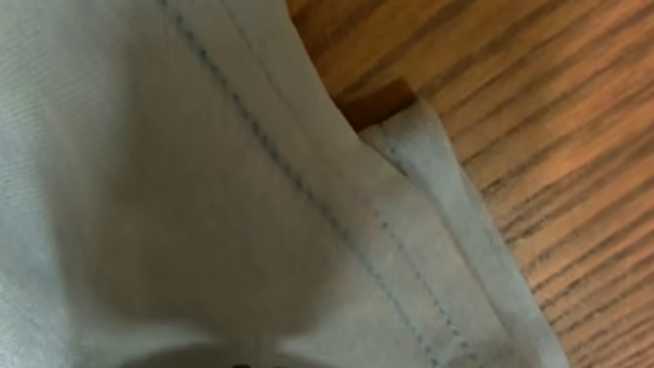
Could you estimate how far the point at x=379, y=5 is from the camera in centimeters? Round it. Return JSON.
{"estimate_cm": 10}
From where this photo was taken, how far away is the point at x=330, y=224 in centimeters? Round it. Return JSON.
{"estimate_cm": 11}
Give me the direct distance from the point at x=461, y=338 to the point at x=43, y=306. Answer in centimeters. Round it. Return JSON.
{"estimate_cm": 8}
